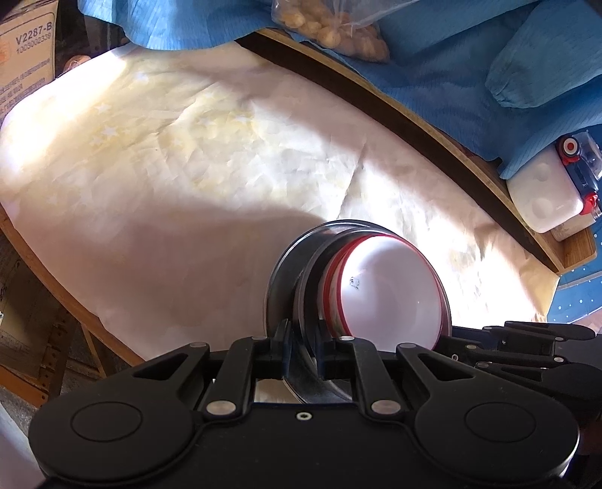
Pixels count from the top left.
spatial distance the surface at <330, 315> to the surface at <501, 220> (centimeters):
36.8
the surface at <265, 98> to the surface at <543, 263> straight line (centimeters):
50.3
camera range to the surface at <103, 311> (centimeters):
15.9
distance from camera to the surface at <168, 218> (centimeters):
20.9
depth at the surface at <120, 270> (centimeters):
17.8
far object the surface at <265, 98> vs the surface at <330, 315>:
surface at <265, 98>
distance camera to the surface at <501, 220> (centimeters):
35.1
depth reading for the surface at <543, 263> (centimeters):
34.7
